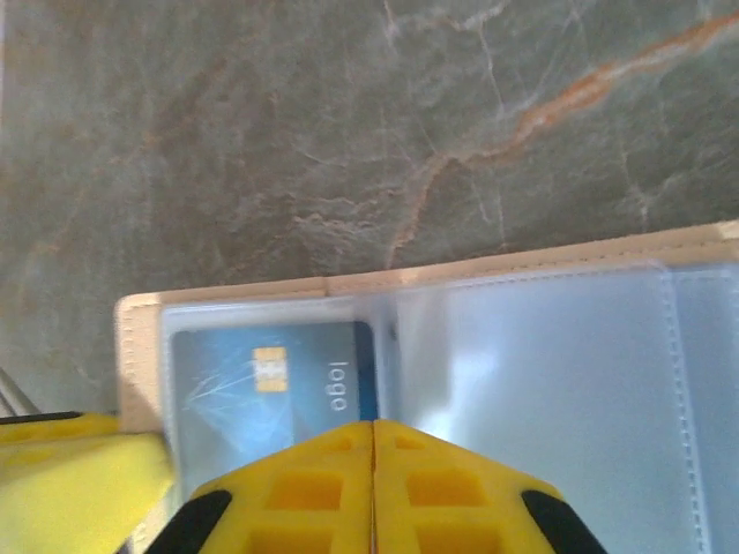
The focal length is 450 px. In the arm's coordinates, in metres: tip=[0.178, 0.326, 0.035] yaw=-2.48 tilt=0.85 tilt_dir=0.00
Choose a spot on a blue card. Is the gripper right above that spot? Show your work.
Blue card: at (271, 387)
Going straight down, the gripper lands at: (437, 419)
Error right in the picture ~ -0.031 m
Error up in the picture ~ 0.008 m
Picture right, in the arm's axes = (cos(yaw), sin(yaw)) = (cos(-2.48), sin(-2.48)) = (-0.789, -0.614)
Picture up, in the arm's axes = (-sin(yaw), cos(yaw)) = (0.614, -0.789)
Move = error right * picture right + error up * picture up = -0.031 * (-0.789, -0.614) + 0.008 * (0.614, -0.789) = (0.029, 0.013) m
Goal = tip + move = (0.178, 0.326) + (0.029, 0.013) = (0.207, 0.339) m
Length of the move = sqrt(0.029**2 + 0.013**2) = 0.032 m
Lined up (within 0.02 m)? 0.032 >= 0.02, so no
